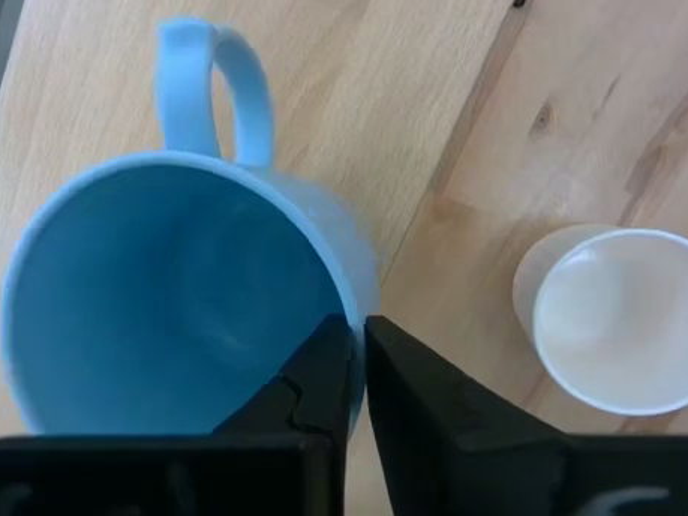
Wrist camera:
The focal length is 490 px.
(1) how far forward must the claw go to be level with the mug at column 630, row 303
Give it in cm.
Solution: Approx. 17.3 cm
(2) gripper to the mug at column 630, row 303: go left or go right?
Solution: Right
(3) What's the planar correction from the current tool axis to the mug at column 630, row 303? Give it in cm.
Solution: 18.5 cm to the right and 7.7 cm down
